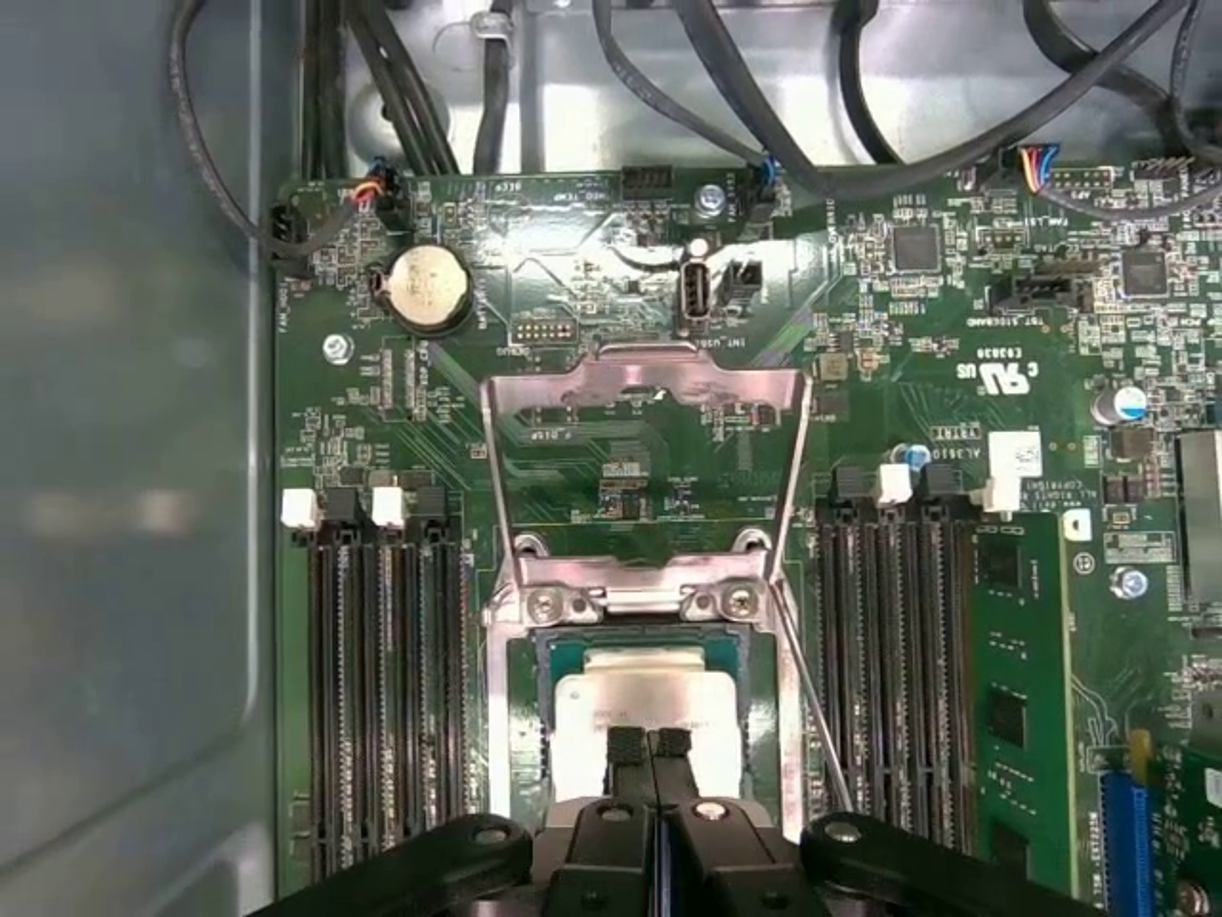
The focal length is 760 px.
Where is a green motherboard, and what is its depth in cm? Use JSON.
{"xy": [986, 342], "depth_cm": 18.9}
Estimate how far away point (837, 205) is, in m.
0.19
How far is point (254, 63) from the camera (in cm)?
18.5
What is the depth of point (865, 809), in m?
0.18
